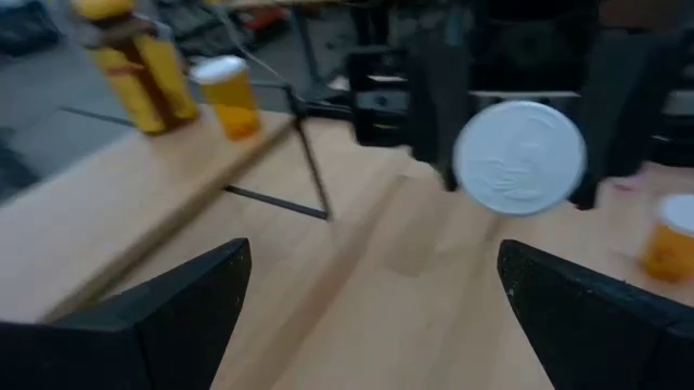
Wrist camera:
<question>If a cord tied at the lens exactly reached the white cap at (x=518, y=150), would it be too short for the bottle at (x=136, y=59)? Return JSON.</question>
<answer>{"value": "yes"}</answer>
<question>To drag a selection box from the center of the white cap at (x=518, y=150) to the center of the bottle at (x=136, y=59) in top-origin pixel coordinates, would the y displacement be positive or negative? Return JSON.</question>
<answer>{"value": "negative"}</answer>
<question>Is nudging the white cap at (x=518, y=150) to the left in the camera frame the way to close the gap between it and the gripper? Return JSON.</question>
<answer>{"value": "yes"}</answer>
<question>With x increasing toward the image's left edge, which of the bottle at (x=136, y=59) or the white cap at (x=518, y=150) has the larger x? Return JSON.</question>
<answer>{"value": "the bottle"}</answer>
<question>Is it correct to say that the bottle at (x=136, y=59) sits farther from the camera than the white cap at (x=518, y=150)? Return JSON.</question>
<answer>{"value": "yes"}</answer>
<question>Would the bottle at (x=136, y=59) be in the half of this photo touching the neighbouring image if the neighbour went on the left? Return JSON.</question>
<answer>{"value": "yes"}</answer>
